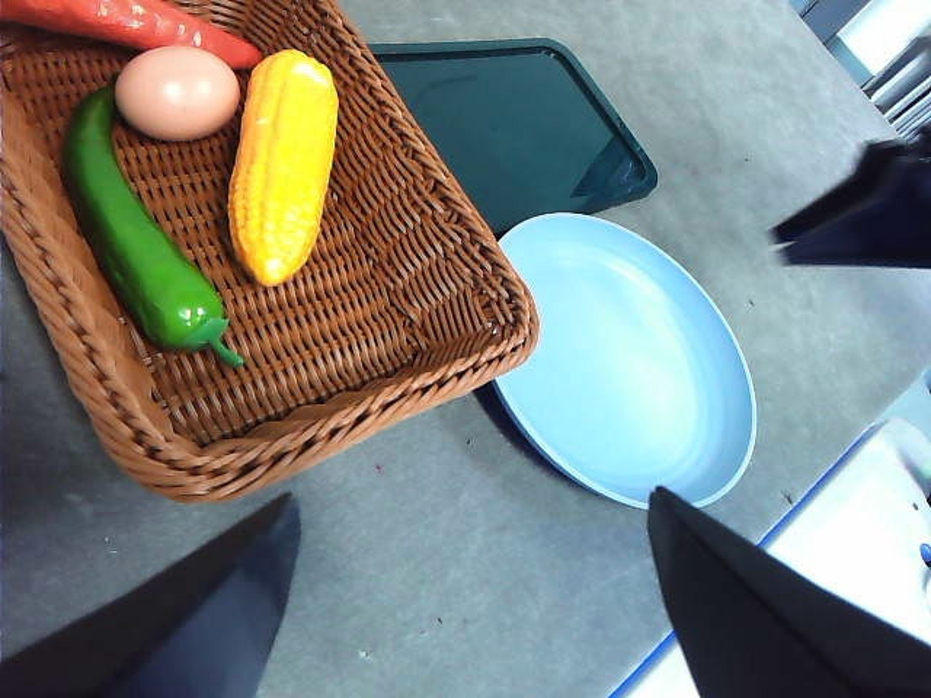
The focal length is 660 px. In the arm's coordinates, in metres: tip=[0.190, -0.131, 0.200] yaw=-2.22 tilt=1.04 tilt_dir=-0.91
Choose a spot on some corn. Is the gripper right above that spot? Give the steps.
Corn: at (284, 162)
Going straight down, the gripper lands at: (297, 680)
Offset right in the picture ≈ -0.050 m
Offset up in the picture ≈ 0.205 m
Picture right, in the arm's axes = (cos(yaw), sin(yaw)) = (cos(-2.22), sin(-2.22)) = (-0.605, -0.797)
Picture up, in the arm's axes = (-sin(yaw), cos(yaw)) = (0.797, -0.605)
Move = offset right * picture right + offset up * picture up = -0.050 * (-0.605, -0.797) + 0.205 * (0.797, -0.605) = (0.194, -0.084) m
New position = tip + move = (0.190, -0.131) + (0.194, -0.084) = (0.384, -0.215) m
Distance to move = sqrt(0.194^2 + (-0.084)^2) = 0.211 m
Lined up (within 0.02 m)? 0.211 >= 0.02, so no
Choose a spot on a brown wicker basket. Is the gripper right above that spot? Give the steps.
Brown wicker basket: at (424, 311)
Going straight down, the gripper lands at: (297, 680)
Offset right in the picture ≈ 0.035 m
Offset up in the picture ≈ 0.176 m
Picture right, in the arm's axes = (cos(yaw), sin(yaw)) = (cos(-2.22), sin(-2.22)) = (-0.605, -0.797)
Picture up, in the arm's axes = (-sin(yaw), cos(yaw)) = (0.797, -0.605)
Move = offset right * picture right + offset up * picture up = 0.035 * (-0.605, -0.797) + 0.176 * (0.797, -0.605) = (0.119, -0.134) m
New position = tip + move = (0.190, -0.131) + (0.119, -0.134) = (0.309, -0.265) m
Distance to move = sqrt(0.119^2 + (-0.134)^2) = 0.179 m
Lined up (within 0.02 m)? 0.179 >= 0.02, so no
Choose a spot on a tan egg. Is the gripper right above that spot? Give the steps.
Tan egg: at (179, 90)
Going straight down, the gripper lands at: (297, 680)
Offset right in the picture ≈ -0.104 m
Offset up in the picture ≈ 0.238 m
Picture right, in the arm's axes = (cos(yaw), sin(yaw)) = (cos(-2.22), sin(-2.22)) = (-0.605, -0.797)
Picture up, in the arm's axes = (-sin(yaw), cos(yaw)) = (0.797, -0.605)
Move = offset right * picture right + offset up * picture up = -0.104 * (-0.605, -0.797) + 0.238 * (0.797, -0.605) = (0.253, -0.061) m
New position = tip + move = (0.190, -0.131) + (0.253, -0.061) = (0.443, -0.192) m
Distance to move = sqrt(0.253^2 + (-0.061)^2) = 0.260 m
Lined up (within 0.02 m)? 0.260 >= 0.02, so no
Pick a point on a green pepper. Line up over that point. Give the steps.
Green pepper: at (138, 240)
Going straight down, the gripper lands at: (297, 680)
Offset right in the picture ≈ -0.098 m
Offset up in the picture ≈ 0.150 m
Picture right, in the arm's axes = (cos(yaw), sin(yaw)) = (cos(-2.22), sin(-2.22)) = (-0.605, -0.797)
Picture up, in the arm's axes = (-sin(yaw), cos(yaw)) = (0.797, -0.605)
Move = offset right * picture right + offset up * picture up = -0.098 * (-0.605, -0.797) + 0.150 * (0.797, -0.605) = (0.179, -0.013) m
New position = tip + move = (0.190, -0.131) + (0.179, -0.013) = (0.369, -0.144) m
Distance to move = sqrt(0.179^2 + (-0.013)^2) = 0.179 m
Lined up before moving (within 0.02 m)? 0.179 >= 0.02, so no
